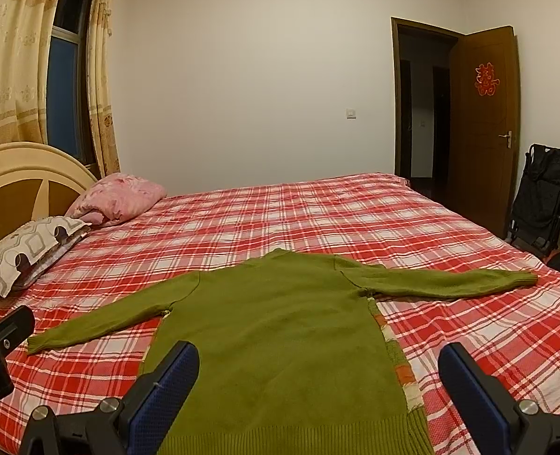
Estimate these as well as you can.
For this image, determine the depth of the green knitted long-sleeved sweater seen at (277, 350). Roughly is fine.
Answer:
Around 41 centimetres.
Which is farther out, pixel (283, 251) or pixel (489, 147)?
Answer:
That would be pixel (489, 147).
Tell me how far it is between pixel (197, 391) and the green knitted long-sleeved sweater seen at (277, 350). Roughly is fine.
Answer:
Roughly 14 centimetres in a straight line.
Say the depth of pixel (340, 117). Roughly is fine.
Answer:
Somewhere near 239 centimetres.
How much more distant from the viewpoint is pixel (197, 391) than pixel (510, 416)? Roughly is fine.
Answer:
Something like 30 centimetres.
how far between pixel (204, 387) and pixel (510, 416)
Roughly is fine.
Answer:
Straight line: 39 centimetres.
